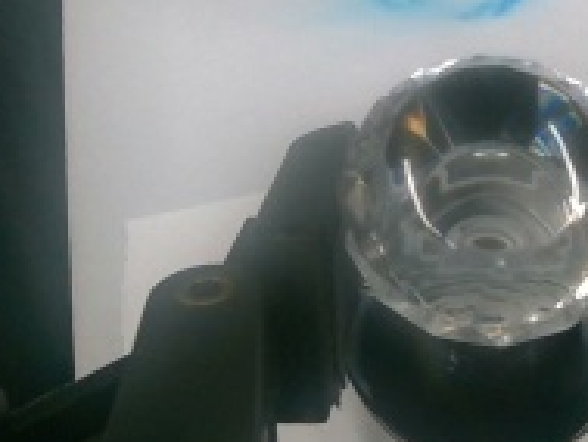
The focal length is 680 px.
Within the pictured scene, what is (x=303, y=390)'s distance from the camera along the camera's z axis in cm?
8.4

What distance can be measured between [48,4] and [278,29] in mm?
102

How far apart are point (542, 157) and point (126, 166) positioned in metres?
0.11

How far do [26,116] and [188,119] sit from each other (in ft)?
0.23

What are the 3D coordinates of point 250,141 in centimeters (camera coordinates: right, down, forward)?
(-1.0, -2.0, 16.8)

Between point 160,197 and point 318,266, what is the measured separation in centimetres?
9.4

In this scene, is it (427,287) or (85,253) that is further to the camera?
(85,253)

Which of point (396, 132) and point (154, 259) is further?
point (154, 259)

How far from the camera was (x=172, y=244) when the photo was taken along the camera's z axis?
6.37 inches

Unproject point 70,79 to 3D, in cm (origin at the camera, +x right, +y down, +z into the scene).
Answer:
(-5.7, -3.7, 18.6)

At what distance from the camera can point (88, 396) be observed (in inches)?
2.91

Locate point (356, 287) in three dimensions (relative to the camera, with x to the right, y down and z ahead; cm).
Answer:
(0.9, 0.9, 9.4)

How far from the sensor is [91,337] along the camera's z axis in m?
0.16

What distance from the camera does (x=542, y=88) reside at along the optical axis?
3.57 inches

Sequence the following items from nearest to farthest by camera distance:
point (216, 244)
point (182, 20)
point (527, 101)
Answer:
1. point (527, 101)
2. point (216, 244)
3. point (182, 20)

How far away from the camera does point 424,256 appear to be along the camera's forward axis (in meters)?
0.09

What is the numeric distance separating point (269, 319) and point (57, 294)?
11.7 cm

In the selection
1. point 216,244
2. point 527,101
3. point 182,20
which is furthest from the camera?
point 182,20

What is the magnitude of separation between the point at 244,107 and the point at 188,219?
31mm

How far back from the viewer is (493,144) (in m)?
0.10

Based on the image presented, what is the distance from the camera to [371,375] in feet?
0.32

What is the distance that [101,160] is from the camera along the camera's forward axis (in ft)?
0.57

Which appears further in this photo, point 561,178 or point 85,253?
point 85,253
